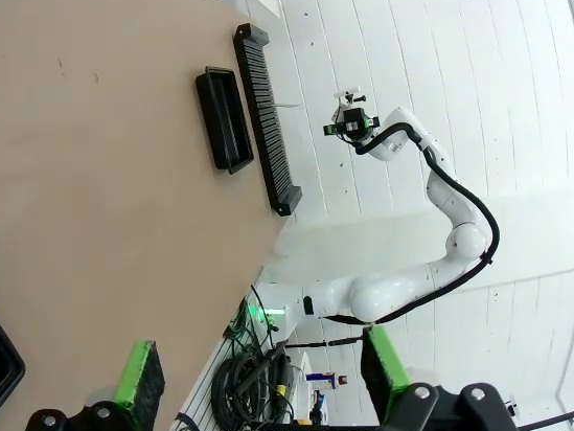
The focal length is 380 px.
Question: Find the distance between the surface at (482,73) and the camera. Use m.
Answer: 1.77 meters

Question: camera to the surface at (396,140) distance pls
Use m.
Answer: 1.05 meters

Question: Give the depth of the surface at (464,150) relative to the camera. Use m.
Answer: 1.90 meters

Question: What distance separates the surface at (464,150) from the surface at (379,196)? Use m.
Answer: 0.55 meters

